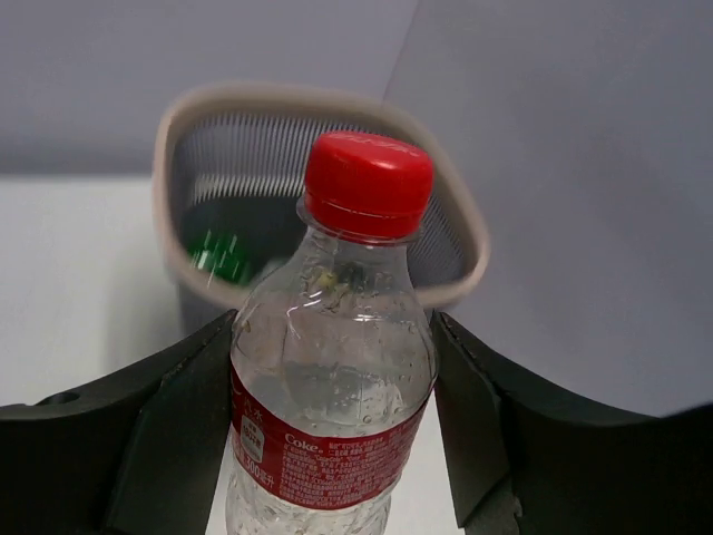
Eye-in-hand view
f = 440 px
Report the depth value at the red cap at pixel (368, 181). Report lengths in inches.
3.7 inches, roughly.
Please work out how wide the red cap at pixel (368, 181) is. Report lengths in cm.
2.9 centimeters
